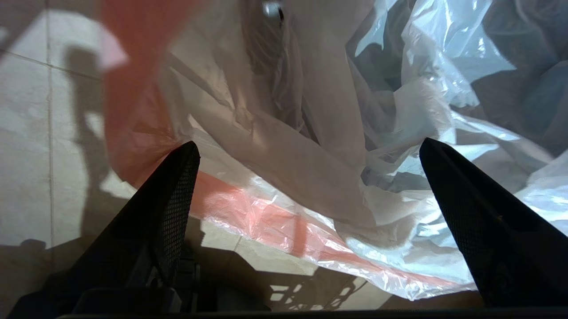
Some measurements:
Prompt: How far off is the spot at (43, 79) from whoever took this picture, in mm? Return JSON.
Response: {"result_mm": 330}

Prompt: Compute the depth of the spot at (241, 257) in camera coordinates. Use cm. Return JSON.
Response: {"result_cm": 57.6}

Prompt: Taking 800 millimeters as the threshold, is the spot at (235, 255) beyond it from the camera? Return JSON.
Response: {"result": false}

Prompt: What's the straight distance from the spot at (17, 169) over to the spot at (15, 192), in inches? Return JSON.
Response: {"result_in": 1.7}

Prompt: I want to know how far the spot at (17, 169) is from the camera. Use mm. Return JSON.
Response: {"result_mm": 392}

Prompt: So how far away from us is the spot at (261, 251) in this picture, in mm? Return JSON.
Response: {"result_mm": 576}

